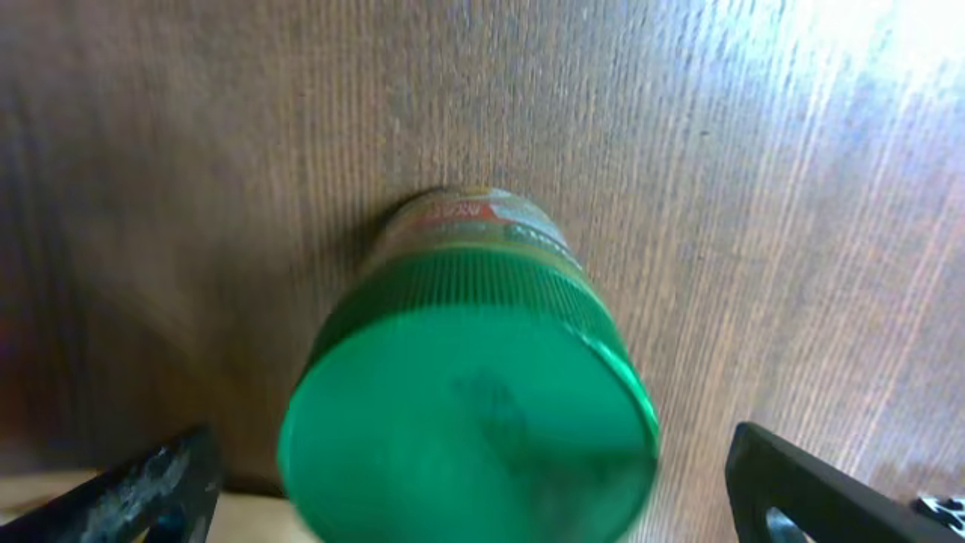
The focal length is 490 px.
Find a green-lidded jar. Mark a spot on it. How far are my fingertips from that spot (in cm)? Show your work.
Where the fingertips would meet: pixel (477, 450), depth ≈ 9.5 cm
Green-lidded jar: pixel (471, 430), depth ≈ 8.1 cm
Ahead = object depth - fingertip depth = 8.1 - 9.5 = -1.4 cm
Right of the fingertips ≈ -0.1 cm
Down from the fingertips ≈ -0.8 cm
Straight-line distance = sqrt(ahead^2 + right^2 + down^2) = sqrt((-1.4)^2 + (-0.1)^2 + (-0.8)^2) = 1.6 cm
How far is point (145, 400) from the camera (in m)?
0.177
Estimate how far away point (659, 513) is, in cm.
20.3
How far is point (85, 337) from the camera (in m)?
0.167
